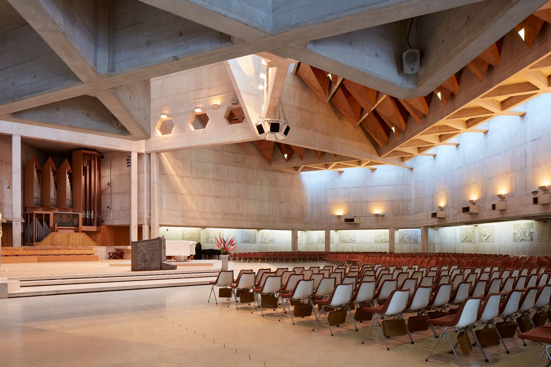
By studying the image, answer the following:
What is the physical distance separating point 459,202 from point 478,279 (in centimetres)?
1517

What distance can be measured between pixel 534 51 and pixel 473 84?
9.59 feet

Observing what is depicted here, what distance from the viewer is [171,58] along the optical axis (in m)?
5.25

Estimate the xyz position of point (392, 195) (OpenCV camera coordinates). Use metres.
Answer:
(7.21, 0.71, 26.53)

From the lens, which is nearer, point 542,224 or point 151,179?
point 542,224

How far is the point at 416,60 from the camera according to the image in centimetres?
630

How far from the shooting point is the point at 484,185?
18.4 metres

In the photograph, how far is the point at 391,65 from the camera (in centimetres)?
629

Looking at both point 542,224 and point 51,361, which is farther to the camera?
point 542,224

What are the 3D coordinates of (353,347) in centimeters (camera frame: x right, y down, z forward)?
(91, 192, 506)

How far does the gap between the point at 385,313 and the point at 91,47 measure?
4.86 meters

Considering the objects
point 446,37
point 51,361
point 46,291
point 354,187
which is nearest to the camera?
point 51,361

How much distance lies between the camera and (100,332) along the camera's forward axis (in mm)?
5875

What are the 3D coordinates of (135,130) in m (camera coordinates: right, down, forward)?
(-2.49, -0.95, 7.70)

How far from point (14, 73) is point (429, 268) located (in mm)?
8083

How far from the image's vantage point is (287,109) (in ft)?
65.8

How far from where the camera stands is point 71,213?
74.2ft

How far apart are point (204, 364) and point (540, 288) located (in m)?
4.17

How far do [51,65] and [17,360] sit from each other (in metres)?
3.81

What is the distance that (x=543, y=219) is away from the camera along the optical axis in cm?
1689

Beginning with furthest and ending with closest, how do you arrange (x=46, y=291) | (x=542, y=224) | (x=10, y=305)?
(x=542, y=224) > (x=46, y=291) > (x=10, y=305)

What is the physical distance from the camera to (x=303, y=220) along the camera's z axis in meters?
28.7

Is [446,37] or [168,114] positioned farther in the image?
[168,114]
